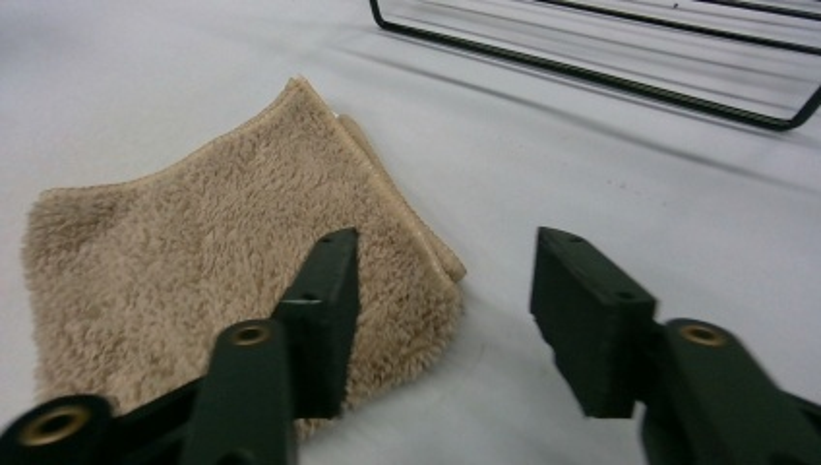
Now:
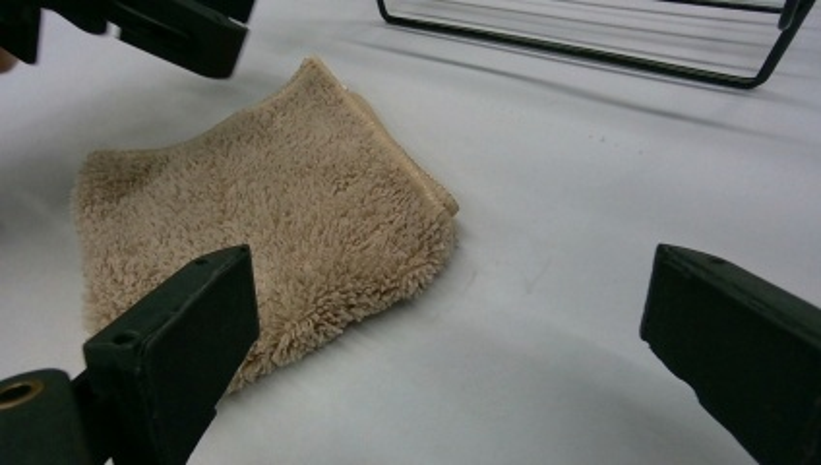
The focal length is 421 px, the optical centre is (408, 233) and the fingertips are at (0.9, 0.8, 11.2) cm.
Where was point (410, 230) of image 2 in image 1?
[413, 304]
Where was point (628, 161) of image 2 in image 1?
[651, 214]
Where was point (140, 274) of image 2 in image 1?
[103, 343]
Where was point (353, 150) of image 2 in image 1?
[347, 198]
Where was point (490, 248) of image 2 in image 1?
[501, 316]
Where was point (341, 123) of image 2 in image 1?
[333, 160]
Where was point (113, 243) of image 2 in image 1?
[71, 304]
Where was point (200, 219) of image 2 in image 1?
[172, 277]
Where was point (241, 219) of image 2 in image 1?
[219, 279]
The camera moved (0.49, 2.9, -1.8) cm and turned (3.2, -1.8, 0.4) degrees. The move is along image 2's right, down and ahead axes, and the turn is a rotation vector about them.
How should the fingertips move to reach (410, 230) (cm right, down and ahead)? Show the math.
Match in image 1: (413, 304)
Lens distortion: small
Corrected for the turn = (413, 304) rotated by (-3.2, 1.8, -0.4) degrees = (427, 328)
Disparity in y = 328 − 230 = 98 px
Pixels from centre = 328 − 233 = 95 px
Depth = (focal length × move down − pixels from centre × move ahead) / disparity = (421 × 2.9 − 95 × (-1.8)) / 98 = (1220.9 − (-171)) / 98 = 1391.9 / 98 = 14.2 cm
Right of the camera = (x − centre x) × depth / focal length = (410 − 408) × 14.2 / 421 = 0.1 cm
Down from the camera = (y − centre y) × depth / focal length = (230 − 233) × 14.2 / 421 = -0.1 cm
Offset = (right, down, depth) − fingertips = (0.1, -0.1, 14.2) − (0.9, 0.8, 11.2) = (-0.8, -0.9, 3.0) cm
If I closed now, would that point be between the fingertips? no
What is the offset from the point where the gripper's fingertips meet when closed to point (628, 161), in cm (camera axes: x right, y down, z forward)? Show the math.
Match in image 1: (651, 214)
Lens distortion: small
Corrected for the turn = (651, 214) rotated by (-3.2, 1.8, -0.4) degrees = (669, 236)
Disparity in y = 236 − 161 = 75 px
Pixels from centre = 236 − 233 = 3 px
Depth = (focal length × move down − pixels from centre × move ahead) / disparity = (421 × 2.9 − 3 × (-1.8)) / 75 = (1220.9 − (-5.4)) / 75 = 1226.3 / 75 = 16.4 cm
Right of the camera = (x − centre x) × depth / focal length = (628 − 408) × 16.4 / 421 = 8.6 cm
Down from the camera = (y − centre y) × depth / focal length = (161 − 233) × 16.4 / 421 = -2.8 cm
Offset = (right, down, depth) − fingertips = (8.6, -2.8, 16.4) − (0.9, 0.8, 11.2) = (7.7, -3.6, 5.2) cm
If I closed now, would that point be between the fingertips? no
